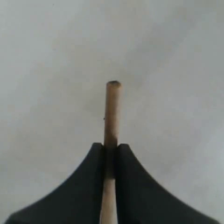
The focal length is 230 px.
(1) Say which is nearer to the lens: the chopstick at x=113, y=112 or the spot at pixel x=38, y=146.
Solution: chopstick at x=113, y=112
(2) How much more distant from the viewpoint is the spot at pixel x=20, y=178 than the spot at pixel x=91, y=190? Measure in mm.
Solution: 125
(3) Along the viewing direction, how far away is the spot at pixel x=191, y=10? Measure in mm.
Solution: 179
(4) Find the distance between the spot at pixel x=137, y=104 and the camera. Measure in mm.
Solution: 199
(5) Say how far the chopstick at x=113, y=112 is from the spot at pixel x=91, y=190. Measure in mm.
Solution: 45
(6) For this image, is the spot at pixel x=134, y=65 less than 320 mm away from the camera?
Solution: yes
